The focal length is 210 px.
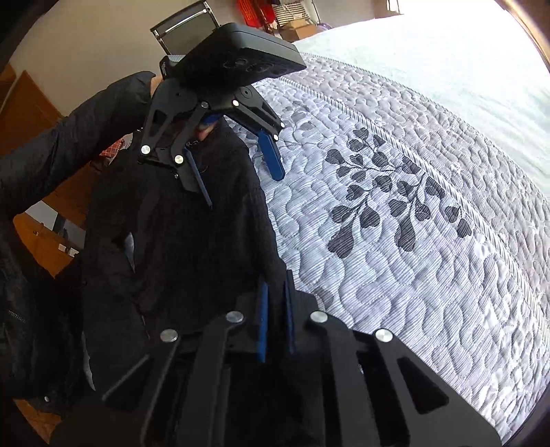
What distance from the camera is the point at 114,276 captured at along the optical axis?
0.203 m

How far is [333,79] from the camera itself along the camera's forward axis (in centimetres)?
32.9

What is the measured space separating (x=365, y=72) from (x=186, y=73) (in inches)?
14.85

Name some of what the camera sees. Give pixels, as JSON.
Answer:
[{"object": "pale sheet", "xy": [429, 62]}, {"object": "pants", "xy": [193, 240]}, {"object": "chair", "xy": [185, 24]}]

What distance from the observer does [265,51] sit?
107mm

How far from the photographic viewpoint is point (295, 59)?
5.03 inches

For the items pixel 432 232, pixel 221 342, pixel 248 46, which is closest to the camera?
pixel 221 342

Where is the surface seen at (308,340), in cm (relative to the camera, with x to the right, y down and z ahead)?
(1.2, 4.2, 6.9)

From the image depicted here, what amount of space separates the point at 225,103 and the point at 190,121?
44 mm

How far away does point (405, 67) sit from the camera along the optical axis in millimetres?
295

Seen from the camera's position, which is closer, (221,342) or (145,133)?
(221,342)

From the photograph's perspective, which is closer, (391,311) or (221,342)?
(221,342)

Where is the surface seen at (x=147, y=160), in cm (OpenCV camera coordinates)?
(-9.5, -4.9, 12.9)

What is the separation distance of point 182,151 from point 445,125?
329 mm

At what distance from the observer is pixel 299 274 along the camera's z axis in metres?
0.179

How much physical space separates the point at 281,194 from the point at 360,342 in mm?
183

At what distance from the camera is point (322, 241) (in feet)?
0.611

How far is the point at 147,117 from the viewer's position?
0.406 ft
